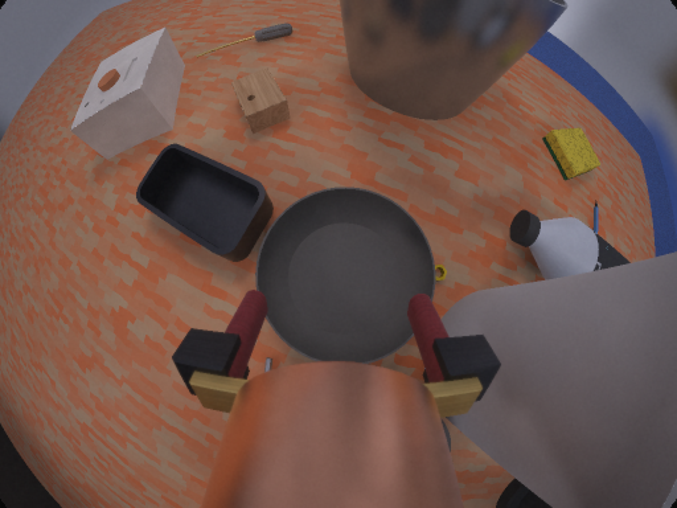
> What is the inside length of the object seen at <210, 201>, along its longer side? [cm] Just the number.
11.3
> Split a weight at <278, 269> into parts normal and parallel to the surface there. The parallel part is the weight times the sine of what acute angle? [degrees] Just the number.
44
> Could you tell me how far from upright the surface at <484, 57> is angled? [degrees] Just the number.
7
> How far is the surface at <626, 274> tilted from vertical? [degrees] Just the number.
1
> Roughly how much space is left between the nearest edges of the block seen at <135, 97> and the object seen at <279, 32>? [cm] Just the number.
2.2
